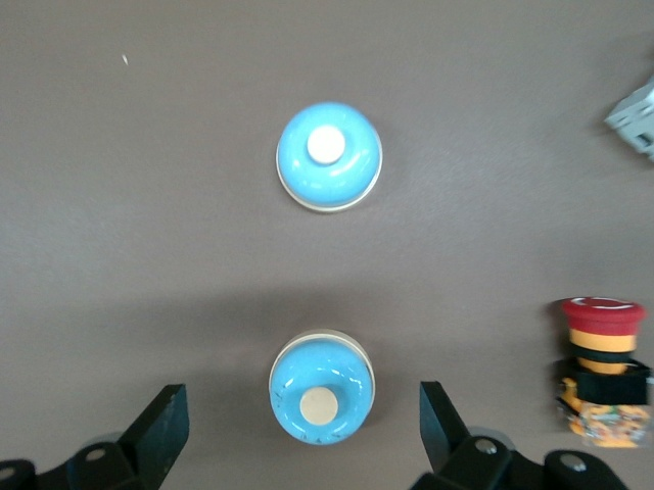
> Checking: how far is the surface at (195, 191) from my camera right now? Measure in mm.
about 250 millimeters
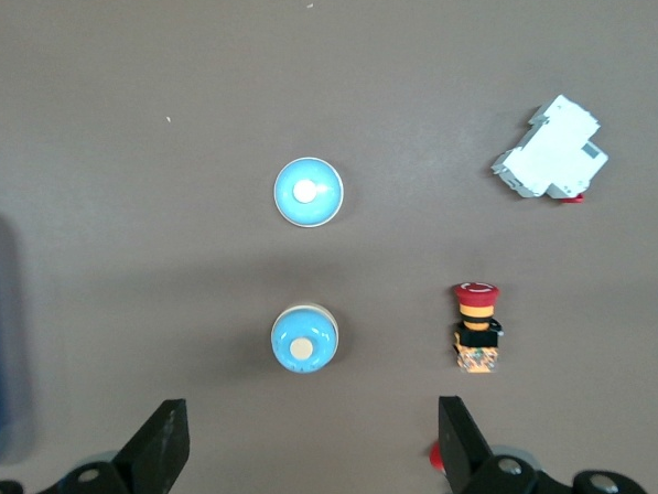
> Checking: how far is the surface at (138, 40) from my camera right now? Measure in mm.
about 398 millimeters
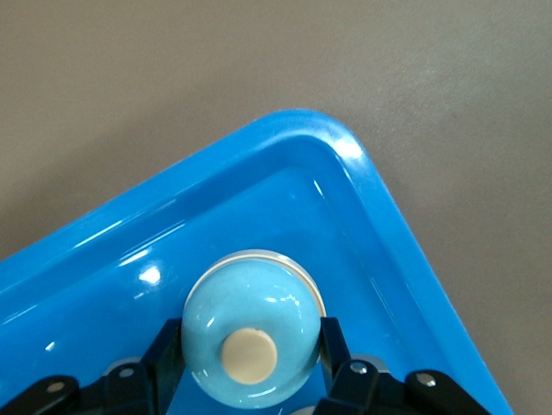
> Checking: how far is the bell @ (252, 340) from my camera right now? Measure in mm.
about 123 millimeters
